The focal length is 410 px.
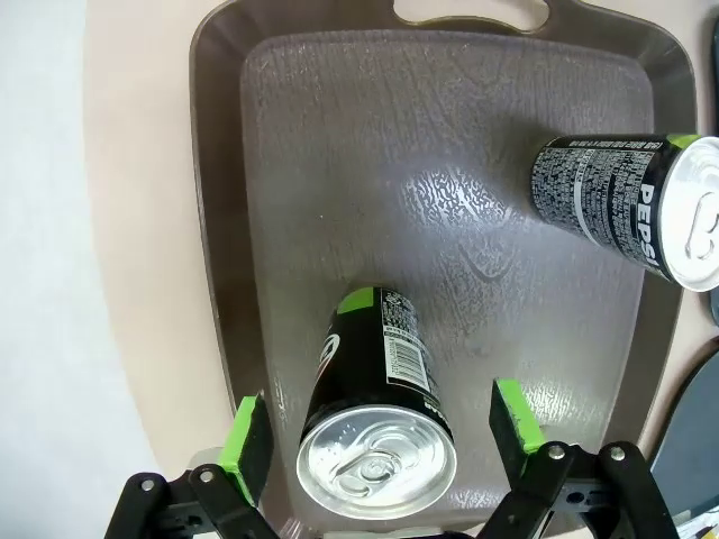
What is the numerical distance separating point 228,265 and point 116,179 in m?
0.093

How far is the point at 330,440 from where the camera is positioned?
0.395 feet

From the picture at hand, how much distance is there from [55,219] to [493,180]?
27.9 cm

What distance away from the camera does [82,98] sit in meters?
0.195

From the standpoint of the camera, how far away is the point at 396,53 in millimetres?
190

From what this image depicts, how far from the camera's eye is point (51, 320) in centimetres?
24.3

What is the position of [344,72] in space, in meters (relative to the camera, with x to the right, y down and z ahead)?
(-0.008, -0.105, 0.194)

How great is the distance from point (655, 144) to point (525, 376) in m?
0.180

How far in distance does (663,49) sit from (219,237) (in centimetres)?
28.4

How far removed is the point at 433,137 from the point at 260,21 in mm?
110

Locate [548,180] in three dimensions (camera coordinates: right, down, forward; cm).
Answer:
(9.2, -4.6, 18.0)

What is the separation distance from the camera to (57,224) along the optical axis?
0.221 meters

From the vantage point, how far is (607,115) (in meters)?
0.197

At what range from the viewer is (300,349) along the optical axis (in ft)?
0.791

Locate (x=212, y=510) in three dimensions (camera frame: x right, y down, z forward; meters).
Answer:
(-0.034, 0.055, 0.081)

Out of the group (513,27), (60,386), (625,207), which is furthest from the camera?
(60,386)

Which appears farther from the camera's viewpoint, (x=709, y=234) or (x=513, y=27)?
(x=513, y=27)

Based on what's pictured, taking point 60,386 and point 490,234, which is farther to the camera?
point 60,386

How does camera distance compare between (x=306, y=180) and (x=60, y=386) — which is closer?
(x=306, y=180)

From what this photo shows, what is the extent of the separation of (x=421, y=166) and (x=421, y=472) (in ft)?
0.491

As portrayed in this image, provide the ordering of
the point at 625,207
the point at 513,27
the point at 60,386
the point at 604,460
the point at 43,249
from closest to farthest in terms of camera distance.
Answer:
the point at 604,460 < the point at 625,207 < the point at 513,27 < the point at 43,249 < the point at 60,386

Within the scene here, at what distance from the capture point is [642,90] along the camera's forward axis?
0.191 meters

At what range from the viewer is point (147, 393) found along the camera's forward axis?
0.257m
